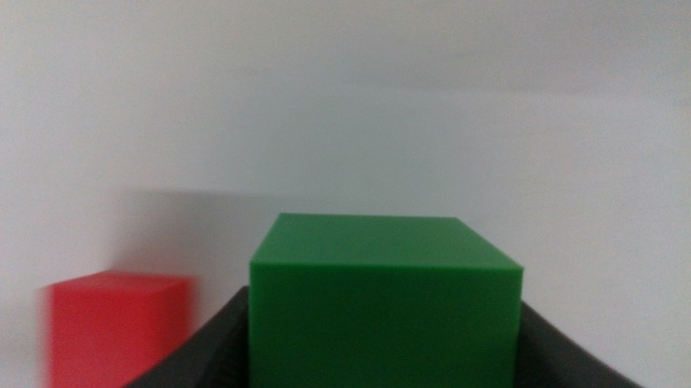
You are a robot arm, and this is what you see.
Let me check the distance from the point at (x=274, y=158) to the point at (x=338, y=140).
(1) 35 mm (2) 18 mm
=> (1) 35 mm
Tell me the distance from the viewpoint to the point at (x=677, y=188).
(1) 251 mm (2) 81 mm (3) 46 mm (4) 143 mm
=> (1) 251 mm
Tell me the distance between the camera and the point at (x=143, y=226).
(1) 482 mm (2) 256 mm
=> (2) 256 mm
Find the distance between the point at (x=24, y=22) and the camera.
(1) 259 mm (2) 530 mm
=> (1) 259 mm
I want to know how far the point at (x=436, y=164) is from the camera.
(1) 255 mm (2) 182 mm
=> (1) 255 mm
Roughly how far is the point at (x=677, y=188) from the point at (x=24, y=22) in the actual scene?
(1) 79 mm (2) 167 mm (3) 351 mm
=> (3) 351 mm
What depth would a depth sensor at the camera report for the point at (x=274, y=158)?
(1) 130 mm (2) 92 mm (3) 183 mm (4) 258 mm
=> (4) 258 mm
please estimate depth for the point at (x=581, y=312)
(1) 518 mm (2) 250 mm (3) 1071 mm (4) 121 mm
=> (2) 250 mm
